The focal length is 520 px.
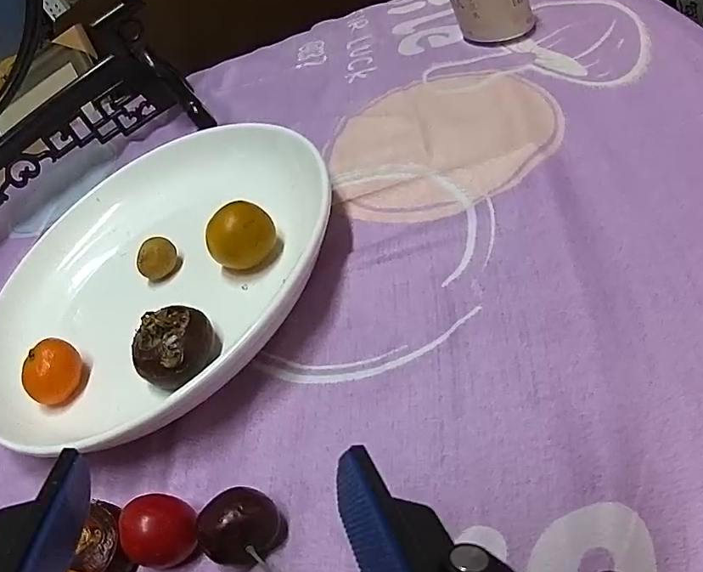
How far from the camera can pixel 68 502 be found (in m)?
0.084

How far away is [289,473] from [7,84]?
0.451m

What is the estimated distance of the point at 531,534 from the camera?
15.1 centimetres

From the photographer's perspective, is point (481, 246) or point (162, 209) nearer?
point (481, 246)

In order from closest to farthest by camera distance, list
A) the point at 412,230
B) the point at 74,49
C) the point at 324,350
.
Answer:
the point at 324,350 < the point at 412,230 < the point at 74,49

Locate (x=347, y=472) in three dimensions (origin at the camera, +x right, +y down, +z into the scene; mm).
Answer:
(0, 42, 115)

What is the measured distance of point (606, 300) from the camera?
0.649 ft

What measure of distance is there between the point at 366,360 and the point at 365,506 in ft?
0.403

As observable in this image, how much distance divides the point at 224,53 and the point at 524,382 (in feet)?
3.654

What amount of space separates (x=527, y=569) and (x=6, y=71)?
1.784 ft

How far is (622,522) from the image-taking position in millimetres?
142

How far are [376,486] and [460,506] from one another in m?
0.078

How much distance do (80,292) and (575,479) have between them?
12.83 inches

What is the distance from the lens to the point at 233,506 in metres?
0.169

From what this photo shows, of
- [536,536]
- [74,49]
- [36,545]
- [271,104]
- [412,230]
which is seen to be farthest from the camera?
[74,49]

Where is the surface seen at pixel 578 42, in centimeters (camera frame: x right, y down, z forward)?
(18.0, -17.8, 33.6)

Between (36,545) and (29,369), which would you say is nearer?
(36,545)

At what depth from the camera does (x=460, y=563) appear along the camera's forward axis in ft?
0.255

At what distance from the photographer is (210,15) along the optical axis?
1025 mm

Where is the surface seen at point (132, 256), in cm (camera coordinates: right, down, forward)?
(-14.9, -2.2, 33.7)

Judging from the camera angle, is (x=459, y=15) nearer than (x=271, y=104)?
Yes

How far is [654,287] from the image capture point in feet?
0.631

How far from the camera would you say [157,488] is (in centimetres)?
20.8
